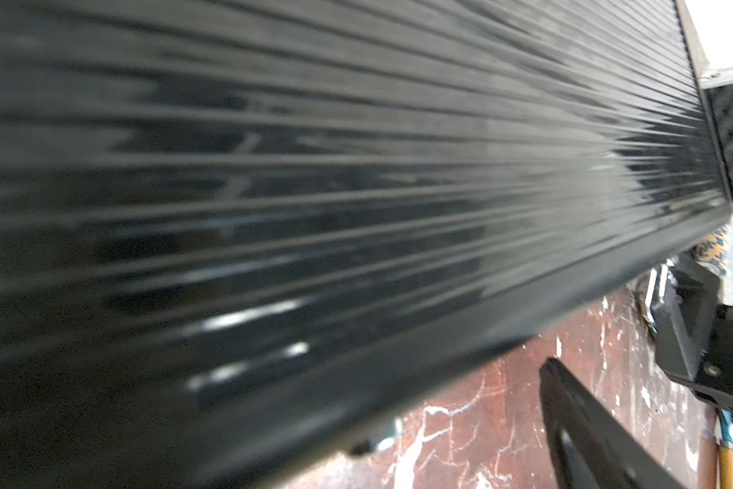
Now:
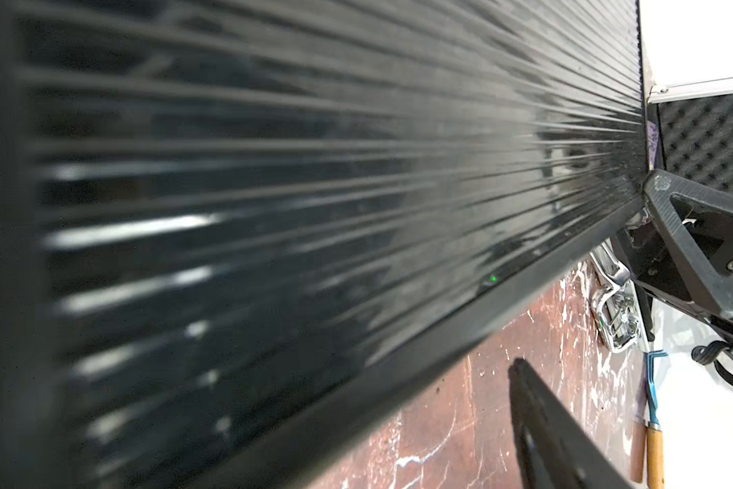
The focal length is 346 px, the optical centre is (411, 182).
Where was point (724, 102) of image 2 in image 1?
out of view
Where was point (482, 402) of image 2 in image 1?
[512, 373]
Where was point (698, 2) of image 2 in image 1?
out of view
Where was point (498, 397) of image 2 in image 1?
[529, 371]
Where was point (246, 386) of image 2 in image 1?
moved
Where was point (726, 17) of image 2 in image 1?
out of view
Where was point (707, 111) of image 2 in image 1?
out of view
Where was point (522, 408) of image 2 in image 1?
on the gripper
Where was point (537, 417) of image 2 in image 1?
on the gripper
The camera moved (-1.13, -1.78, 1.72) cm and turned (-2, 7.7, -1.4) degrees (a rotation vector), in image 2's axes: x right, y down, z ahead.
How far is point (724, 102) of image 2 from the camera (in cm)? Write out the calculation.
In image 1: out of view, so can't triangulate
Depth ≈ 40.3 cm
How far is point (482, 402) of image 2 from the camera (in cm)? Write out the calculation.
In image 1: (512, 373)
Lens distortion: small, but non-square pixels can throw off triangulation
Depth ≈ 19.6 cm
